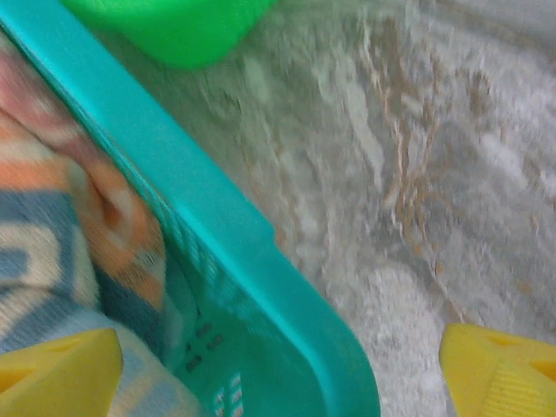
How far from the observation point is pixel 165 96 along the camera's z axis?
0.711ft

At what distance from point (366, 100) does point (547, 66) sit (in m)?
0.12

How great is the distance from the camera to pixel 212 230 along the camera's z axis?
0.315 ft

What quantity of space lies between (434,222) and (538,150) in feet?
0.26

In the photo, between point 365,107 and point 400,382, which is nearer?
point 400,382

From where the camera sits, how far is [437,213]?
204mm

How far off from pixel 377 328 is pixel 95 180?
158 mm

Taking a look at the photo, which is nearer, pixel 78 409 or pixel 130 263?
pixel 78 409

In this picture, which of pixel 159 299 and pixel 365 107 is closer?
pixel 159 299

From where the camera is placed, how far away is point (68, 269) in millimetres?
117

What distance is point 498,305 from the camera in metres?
0.19

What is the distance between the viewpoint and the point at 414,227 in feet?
0.66

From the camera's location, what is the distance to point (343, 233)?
20.2cm

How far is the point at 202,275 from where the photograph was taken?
0.19 metres

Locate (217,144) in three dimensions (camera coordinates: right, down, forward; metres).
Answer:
(-0.036, -0.038, 0.211)

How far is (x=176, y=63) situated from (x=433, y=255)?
185mm

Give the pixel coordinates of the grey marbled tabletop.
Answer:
[421, 155]

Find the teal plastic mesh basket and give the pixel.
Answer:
(199, 204)

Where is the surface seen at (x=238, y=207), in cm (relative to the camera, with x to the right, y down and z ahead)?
(-1.1, 0.0, 9.9)
